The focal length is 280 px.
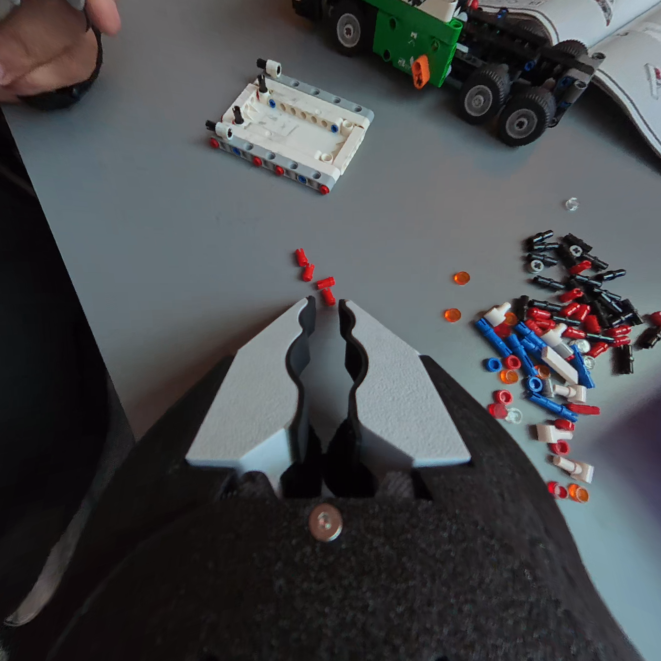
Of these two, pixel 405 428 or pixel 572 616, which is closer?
pixel 572 616

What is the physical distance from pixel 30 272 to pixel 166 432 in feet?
0.690

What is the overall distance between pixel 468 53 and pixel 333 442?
0.893ft

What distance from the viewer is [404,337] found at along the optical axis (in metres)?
0.155

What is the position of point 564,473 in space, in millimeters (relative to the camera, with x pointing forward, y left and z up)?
(139, -117, -72)

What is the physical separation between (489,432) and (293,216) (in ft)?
0.512

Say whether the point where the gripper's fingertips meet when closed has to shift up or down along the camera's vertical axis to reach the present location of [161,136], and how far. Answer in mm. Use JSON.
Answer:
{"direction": "up", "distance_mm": 116}

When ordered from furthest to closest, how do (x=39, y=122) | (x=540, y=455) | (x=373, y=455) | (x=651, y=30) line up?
(x=651, y=30), (x=39, y=122), (x=540, y=455), (x=373, y=455)

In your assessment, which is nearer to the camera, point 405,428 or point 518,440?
point 405,428

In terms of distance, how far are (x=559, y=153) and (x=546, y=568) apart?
0.841 ft

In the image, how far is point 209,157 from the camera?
184 millimetres

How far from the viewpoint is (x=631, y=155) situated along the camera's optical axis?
199mm

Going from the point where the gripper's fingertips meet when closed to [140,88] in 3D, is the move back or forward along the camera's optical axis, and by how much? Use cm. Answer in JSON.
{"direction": "forward", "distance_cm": 4.5}

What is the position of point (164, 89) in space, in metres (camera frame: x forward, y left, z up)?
(0.198, 0.118, 0.172)

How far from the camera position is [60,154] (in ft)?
0.587

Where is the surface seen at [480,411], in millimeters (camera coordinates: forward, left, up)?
(75, -41, -22)

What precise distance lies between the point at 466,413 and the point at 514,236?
15.4 centimetres

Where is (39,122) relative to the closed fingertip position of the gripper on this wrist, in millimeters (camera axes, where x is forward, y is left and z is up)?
(33, 193, 123)

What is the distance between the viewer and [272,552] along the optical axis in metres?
0.046

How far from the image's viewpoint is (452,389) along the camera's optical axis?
0.082m

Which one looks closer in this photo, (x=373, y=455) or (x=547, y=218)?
(x=373, y=455)

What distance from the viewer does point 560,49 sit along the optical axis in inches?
7.19

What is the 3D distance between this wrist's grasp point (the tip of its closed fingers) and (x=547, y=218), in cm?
15.6

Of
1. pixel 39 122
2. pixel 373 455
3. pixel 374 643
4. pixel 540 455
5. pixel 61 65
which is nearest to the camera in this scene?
pixel 374 643

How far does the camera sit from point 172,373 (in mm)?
145

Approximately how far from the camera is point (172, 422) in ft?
0.237

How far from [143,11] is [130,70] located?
0.066m
